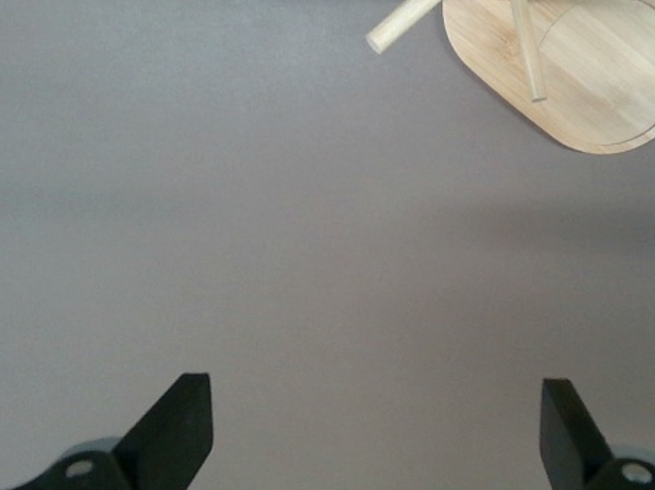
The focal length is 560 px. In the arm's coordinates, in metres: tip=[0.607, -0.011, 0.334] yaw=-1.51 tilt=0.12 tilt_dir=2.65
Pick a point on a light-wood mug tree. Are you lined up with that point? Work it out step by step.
Light-wood mug tree: at (567, 35)
Spot straight below the gripper: (424, 195)
Error right in the image ≈ 0.119 m
Error up in the image ≈ 0.133 m
Image right, in the arm's axes = (cos(yaw), sin(yaw)) = (cos(-1.51), sin(-1.51)) = (0.061, -0.998)
Image up, in the arm's axes = (-sin(yaw), cos(yaw)) = (0.998, 0.061)
Move = error right × image right + error up × image up = 0.119 × (0.061, -0.998) + 0.133 × (0.998, 0.061) = (0.140, -0.111) m
New position = tip + move = (0.607, -0.011) + (0.140, -0.111) = (0.747, -0.122) m
Length of the move = √(0.140² + (-0.111)²) = 0.179 m
Lined up (within 0.02 m)? 0.179 ≥ 0.02, so no
